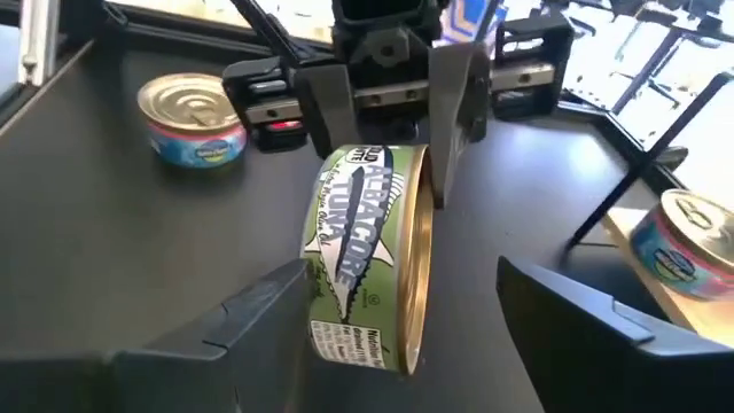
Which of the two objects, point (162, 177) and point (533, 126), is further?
point (533, 126)

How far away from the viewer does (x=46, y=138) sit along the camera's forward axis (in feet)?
0.996

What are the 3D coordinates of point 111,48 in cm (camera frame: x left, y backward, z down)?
(30.2, -42.3, -18.1)

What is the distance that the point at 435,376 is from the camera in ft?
0.777

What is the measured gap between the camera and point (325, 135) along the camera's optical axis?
17.1 cm

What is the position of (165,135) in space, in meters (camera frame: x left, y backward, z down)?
(0.165, -0.292, -0.056)

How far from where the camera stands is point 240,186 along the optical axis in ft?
1.036

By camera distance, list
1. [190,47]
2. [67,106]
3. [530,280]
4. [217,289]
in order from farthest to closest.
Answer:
[190,47]
[67,106]
[217,289]
[530,280]

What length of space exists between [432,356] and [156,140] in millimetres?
268

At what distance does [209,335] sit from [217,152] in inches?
11.15

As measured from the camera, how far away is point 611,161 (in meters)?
0.517

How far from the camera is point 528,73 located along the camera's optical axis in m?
0.188

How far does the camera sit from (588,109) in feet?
1.938

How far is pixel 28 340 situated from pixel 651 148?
0.436 meters

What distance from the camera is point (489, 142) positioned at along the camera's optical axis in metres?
0.472

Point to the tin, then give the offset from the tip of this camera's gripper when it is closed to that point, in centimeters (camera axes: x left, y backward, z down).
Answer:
[369,258], offset (1.2, 0.5, -0.4)

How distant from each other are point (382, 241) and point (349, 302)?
0.020m

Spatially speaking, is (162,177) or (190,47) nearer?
(162,177)
